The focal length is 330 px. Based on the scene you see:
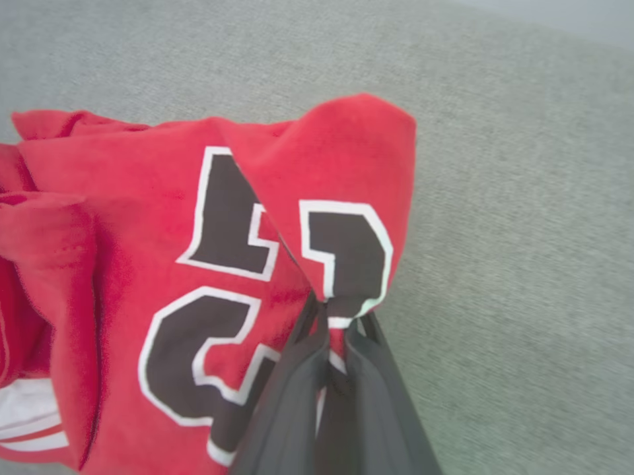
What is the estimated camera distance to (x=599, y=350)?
13.3 centimetres

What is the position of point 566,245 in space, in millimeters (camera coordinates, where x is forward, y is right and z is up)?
(149, 119, -4)

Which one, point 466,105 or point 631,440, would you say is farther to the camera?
point 466,105

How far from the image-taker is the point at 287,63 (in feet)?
0.685

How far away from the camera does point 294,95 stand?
0.196 metres

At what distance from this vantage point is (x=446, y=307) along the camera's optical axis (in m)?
0.145

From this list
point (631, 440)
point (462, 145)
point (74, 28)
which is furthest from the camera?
point (74, 28)

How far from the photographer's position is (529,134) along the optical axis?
6.82 inches

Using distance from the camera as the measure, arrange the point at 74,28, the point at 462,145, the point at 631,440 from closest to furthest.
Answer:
the point at 631,440 → the point at 462,145 → the point at 74,28

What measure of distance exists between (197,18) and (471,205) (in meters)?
0.231

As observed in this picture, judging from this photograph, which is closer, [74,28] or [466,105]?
[466,105]

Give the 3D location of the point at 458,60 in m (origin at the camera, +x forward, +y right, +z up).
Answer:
(0.200, 0.089, 0.112)

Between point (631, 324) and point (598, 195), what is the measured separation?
0.064 m

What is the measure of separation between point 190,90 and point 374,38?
12.4 centimetres

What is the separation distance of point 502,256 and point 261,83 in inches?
6.64

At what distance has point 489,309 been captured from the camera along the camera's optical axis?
142mm

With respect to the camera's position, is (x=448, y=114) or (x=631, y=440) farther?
(x=448, y=114)

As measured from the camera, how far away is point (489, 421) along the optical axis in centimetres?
13.0

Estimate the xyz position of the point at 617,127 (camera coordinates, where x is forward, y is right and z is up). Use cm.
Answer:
(17.2, 16.9, 6.2)

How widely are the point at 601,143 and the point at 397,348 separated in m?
0.159

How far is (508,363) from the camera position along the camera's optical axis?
0.135 metres

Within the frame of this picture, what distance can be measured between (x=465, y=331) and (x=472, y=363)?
0.013 m

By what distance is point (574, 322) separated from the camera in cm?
13.7
